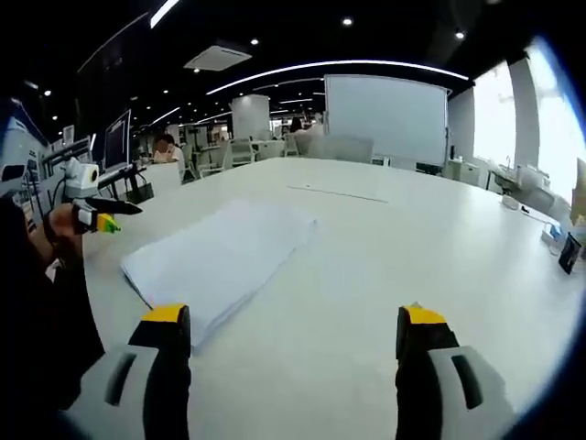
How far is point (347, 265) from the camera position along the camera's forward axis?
0.245 metres

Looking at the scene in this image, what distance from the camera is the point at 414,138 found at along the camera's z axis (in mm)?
1035

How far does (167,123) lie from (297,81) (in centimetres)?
418.1

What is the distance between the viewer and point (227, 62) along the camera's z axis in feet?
7.994

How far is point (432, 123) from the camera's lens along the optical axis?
0.926m

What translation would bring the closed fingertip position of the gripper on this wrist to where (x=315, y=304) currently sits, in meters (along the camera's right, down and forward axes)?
(0.012, 0.031, 0.061)

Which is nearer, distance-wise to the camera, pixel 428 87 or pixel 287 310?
pixel 287 310

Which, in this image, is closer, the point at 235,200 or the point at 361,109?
the point at 235,200

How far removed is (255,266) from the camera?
0.245 meters

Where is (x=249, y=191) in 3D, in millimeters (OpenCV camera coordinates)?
(-131, -94, 560)

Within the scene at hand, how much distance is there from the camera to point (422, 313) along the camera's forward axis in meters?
0.082

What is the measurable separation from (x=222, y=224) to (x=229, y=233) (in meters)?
0.046

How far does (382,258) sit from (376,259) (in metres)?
0.010

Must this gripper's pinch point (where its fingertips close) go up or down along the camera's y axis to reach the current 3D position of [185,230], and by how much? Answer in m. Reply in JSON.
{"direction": "up", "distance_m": 0.040}

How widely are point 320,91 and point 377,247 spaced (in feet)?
18.962

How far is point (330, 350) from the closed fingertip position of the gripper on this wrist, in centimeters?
6.1

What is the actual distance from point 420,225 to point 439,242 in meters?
0.065

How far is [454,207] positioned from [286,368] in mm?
580

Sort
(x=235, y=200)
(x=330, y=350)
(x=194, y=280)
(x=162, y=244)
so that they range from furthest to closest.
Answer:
(x=235, y=200), (x=162, y=244), (x=194, y=280), (x=330, y=350)

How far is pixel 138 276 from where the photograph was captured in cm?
19.7

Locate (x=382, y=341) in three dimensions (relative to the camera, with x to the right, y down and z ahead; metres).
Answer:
(0.082, 0.109, 0.139)

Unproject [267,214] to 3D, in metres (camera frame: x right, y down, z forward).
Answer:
(-0.054, -0.018, 0.400)

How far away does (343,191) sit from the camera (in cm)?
52.9

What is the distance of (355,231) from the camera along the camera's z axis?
324 mm

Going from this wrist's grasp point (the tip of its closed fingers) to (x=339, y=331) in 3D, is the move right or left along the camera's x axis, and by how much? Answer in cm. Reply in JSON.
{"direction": "right", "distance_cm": 3.2}

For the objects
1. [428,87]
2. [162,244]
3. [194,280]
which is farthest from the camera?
[428,87]

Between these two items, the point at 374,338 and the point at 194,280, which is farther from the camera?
the point at 194,280
